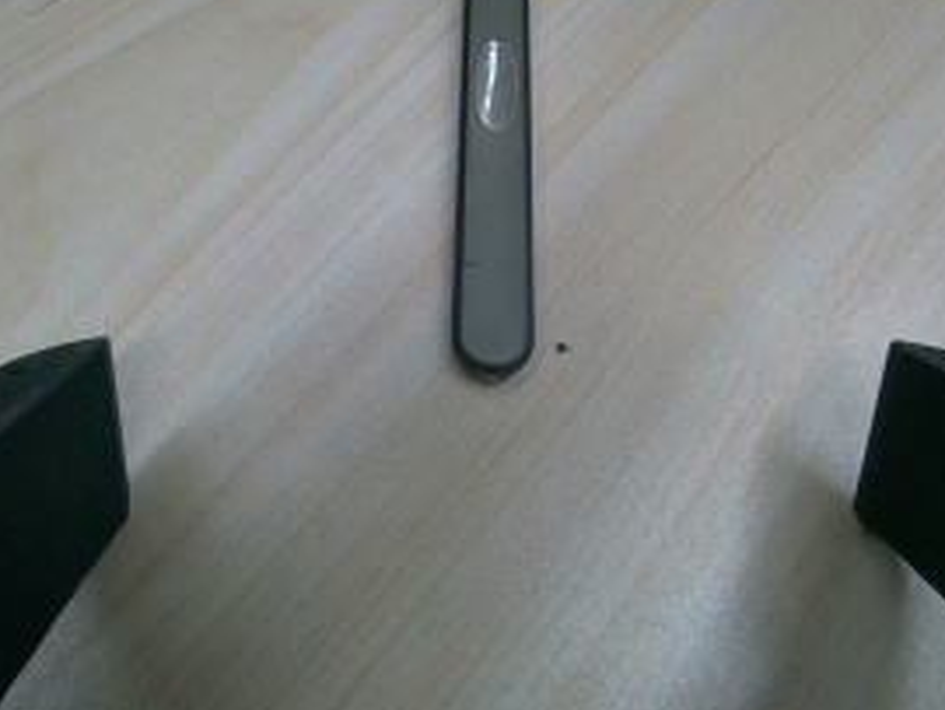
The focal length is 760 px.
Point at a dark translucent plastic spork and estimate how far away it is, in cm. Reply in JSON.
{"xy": [491, 327], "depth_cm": 10.6}
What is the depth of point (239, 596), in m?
0.10
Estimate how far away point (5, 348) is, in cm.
10.9
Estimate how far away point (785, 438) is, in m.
0.10
